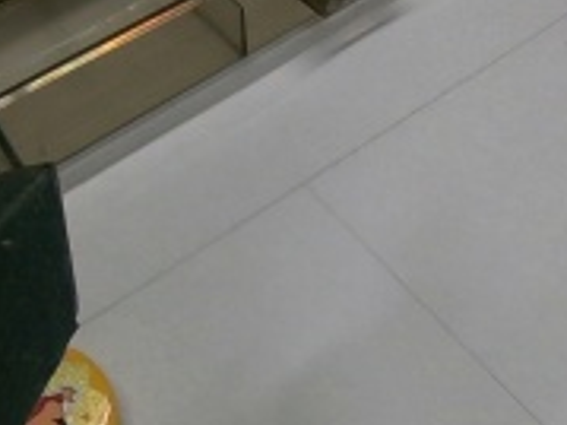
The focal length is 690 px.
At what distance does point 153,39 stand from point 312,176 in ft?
0.17

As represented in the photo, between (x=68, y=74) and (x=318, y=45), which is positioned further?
(x=318, y=45)

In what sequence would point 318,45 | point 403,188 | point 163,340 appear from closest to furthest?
point 163,340 → point 403,188 → point 318,45

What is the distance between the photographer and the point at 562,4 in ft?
0.72

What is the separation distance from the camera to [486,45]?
210 millimetres

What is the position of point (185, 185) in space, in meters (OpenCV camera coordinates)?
(-0.026, -0.007, 0.182)

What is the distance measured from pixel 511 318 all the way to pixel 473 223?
1.08 inches

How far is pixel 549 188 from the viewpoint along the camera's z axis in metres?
0.18

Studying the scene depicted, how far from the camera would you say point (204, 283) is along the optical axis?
0.17 m

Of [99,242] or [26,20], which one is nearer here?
[99,242]

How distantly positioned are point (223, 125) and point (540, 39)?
10.0cm

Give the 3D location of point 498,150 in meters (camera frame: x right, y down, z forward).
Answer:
(0.058, -0.016, 0.187)

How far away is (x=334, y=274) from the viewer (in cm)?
16.6

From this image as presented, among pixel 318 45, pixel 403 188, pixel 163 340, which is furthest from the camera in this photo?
pixel 318 45

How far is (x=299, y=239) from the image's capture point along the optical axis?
172 mm

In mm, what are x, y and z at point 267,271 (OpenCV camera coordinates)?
(-4, 14, 167)

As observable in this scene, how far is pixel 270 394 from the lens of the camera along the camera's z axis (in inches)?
5.88

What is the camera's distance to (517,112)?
7.68 inches

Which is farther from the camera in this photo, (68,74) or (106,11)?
(106,11)

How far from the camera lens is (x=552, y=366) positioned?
15.2cm

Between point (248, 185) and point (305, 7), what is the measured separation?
6.1 cm

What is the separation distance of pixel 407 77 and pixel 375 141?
2.6cm

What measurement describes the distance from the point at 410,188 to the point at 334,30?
6.2 cm
